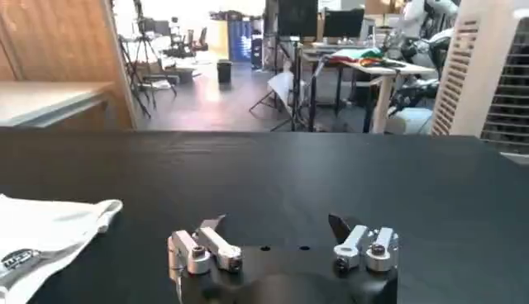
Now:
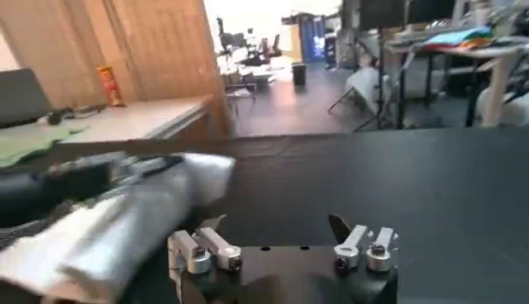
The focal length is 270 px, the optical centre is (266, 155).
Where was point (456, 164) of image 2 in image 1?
[321, 165]
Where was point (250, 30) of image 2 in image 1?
[174, 19]
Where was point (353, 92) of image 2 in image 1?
[273, 94]
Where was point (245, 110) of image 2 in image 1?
[164, 103]
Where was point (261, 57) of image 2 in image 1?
[186, 49]
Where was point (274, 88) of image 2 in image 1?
[198, 83]
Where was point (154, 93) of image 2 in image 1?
[40, 73]
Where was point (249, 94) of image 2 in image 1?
[169, 86]
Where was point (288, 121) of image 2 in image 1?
[211, 117]
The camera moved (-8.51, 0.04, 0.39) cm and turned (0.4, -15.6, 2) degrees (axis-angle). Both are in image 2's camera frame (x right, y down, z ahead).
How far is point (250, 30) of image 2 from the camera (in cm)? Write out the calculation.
In image 1: (174, 19)
Lens distortion: small
Without the rotation = (174, 19) rotated by (-0.4, 15.6, -2) degrees = (247, 30)
Disparity in x = 247 - 250 = -3 px, too small to triangulate
Depth by eye ≈ 607.4 cm
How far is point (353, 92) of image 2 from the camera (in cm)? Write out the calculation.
In image 1: (273, 94)
Lens distortion: small
Without the rotation = (273, 94) rotated by (-0.4, 15.6, -2) degrees = (347, 92)
Disparity in x = 347 - 353 = -6 px, too small to triangulate
Depth by eye ≈ 377.2 cm
